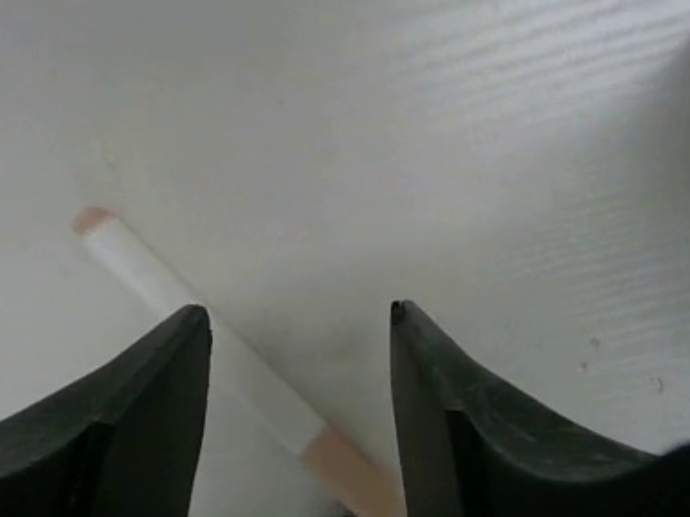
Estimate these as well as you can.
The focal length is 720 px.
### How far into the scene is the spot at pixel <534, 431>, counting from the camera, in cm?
8.2 cm

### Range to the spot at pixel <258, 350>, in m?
0.206 m

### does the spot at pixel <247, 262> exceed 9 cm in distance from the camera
yes

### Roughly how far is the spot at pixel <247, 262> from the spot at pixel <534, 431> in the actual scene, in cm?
13.2 cm

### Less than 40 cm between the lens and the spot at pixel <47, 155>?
yes

